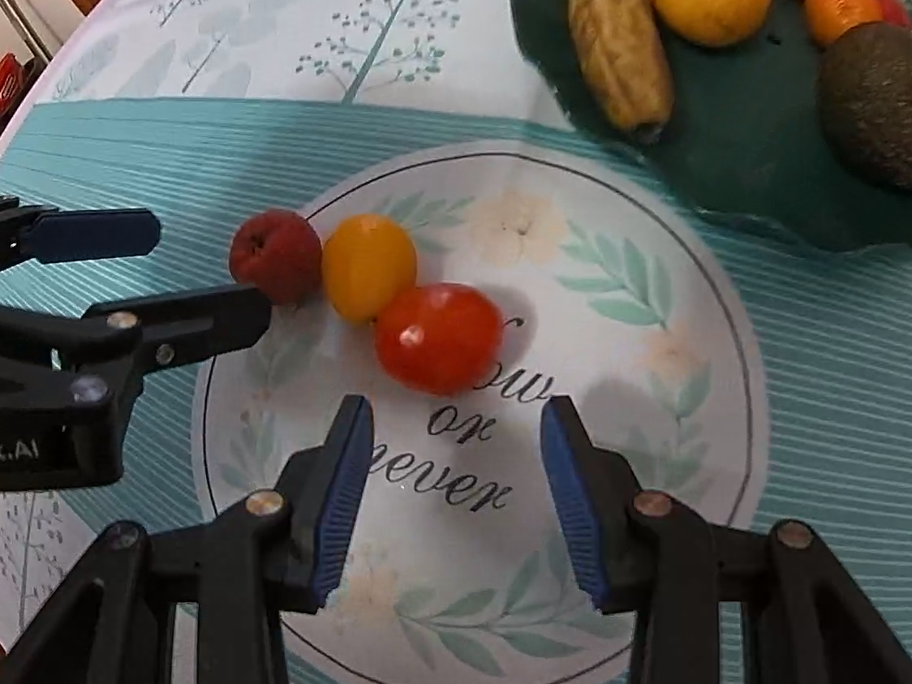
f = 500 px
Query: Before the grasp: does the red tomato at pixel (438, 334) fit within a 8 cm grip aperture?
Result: Yes.
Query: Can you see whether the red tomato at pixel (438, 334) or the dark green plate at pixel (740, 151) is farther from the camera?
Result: The dark green plate.
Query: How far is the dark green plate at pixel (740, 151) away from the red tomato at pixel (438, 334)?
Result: ~0.130 m.
